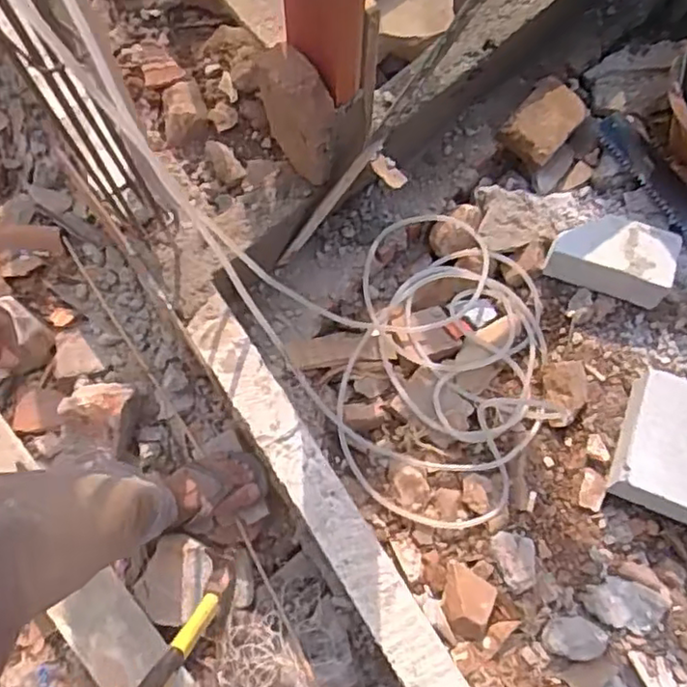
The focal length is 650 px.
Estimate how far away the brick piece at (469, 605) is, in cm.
96.4
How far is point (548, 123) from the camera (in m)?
1.14
